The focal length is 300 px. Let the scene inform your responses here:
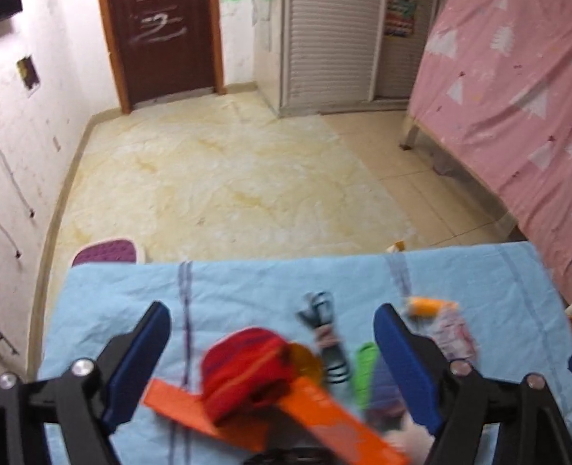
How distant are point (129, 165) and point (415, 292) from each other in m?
1.80

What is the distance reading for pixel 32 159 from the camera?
1028 mm

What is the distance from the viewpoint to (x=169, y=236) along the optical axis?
1.27 meters

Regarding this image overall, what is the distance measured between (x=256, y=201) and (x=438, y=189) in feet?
3.51

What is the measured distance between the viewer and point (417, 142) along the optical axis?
73.87 inches

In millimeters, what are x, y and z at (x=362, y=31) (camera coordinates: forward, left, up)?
(1677, -548, 1397)

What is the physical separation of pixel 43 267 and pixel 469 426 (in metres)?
1.50

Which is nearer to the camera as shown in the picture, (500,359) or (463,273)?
(500,359)

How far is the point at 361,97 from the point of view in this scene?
2.11 metres

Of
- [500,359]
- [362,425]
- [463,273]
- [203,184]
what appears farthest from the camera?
[203,184]

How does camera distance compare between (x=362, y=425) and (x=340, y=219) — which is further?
(x=340, y=219)

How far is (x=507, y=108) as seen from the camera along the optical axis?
1.04m

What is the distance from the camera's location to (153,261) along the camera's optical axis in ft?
3.85

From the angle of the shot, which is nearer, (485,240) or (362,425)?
(362,425)

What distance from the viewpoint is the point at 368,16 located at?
1590 millimetres

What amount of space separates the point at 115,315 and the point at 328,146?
1752 mm

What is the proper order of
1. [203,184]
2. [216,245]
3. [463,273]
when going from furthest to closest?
[203,184], [216,245], [463,273]

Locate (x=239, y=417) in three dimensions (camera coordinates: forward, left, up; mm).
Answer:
(164, 29, -120)

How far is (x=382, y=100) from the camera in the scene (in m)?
2.19

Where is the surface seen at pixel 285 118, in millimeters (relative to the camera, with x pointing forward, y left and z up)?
(2032, 1, 824)

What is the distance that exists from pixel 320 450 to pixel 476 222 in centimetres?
166.8

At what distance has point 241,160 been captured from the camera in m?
1.66

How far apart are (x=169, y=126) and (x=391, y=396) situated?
85.35 inches
